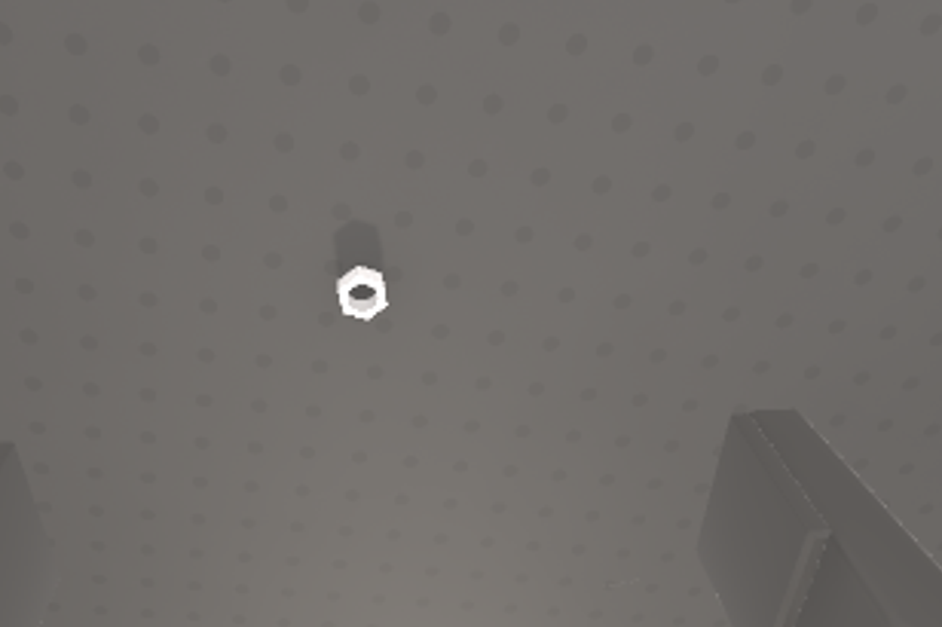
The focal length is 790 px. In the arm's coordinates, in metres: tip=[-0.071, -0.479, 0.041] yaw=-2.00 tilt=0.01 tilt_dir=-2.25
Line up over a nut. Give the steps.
Nut: pixel (362, 304)
Spot straight below the gripper: (358, 191)
Offset right in the image ~ 0.000 m
Offset up in the image ~ -0.025 m
Image right, in the arm's axes = (cos(yaw), sin(yaw)) = (cos(-2.00), sin(-2.00)) = (-0.416, -0.909)
Image up, in the arm's axes = (-sin(yaw), cos(yaw)) = (0.909, -0.416)
Move = offset right * image right + offset up * image up = 0.000 * (-0.416, -0.909) + (-0.025) * (0.909, -0.416) = (-0.023, 0.010) m
Target = tip + move = (-0.071, -0.479) + (-0.023, 0.010) = (-0.094, -0.469) m
Length of the move = sqrt((-0.023)**2 + 0.010**2) = 0.025 m
Already lined up (within 0.02 m)? 0.025 >= 0.02, so no
